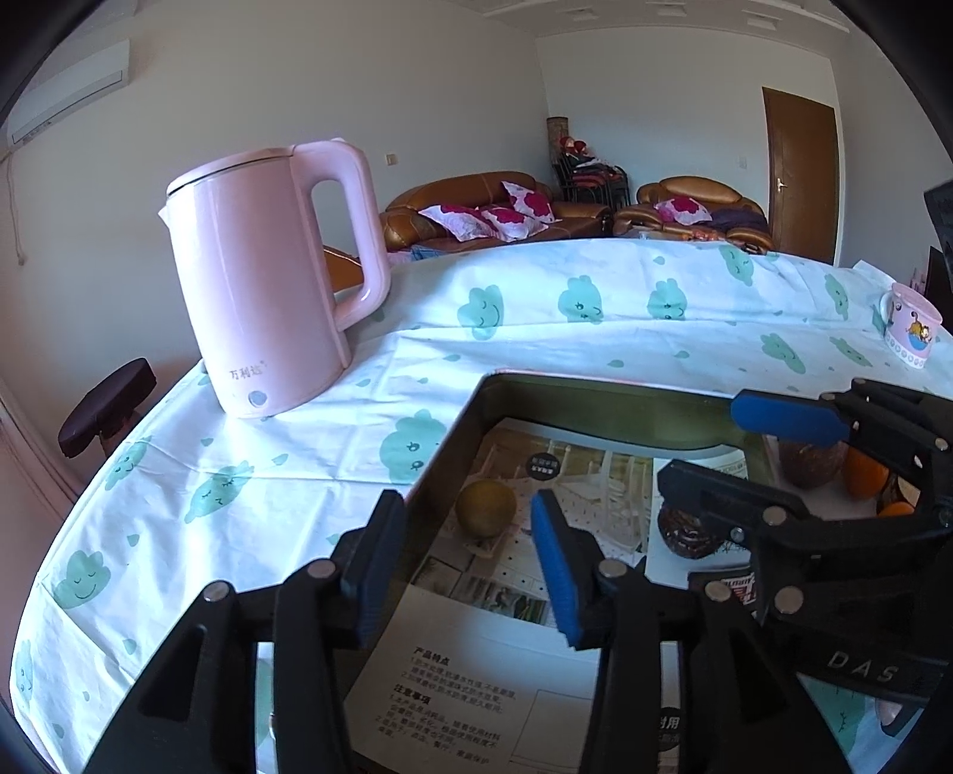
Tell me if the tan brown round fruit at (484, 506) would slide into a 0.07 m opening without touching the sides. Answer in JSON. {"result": true}
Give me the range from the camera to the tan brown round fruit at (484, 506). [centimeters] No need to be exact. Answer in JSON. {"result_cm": 16}
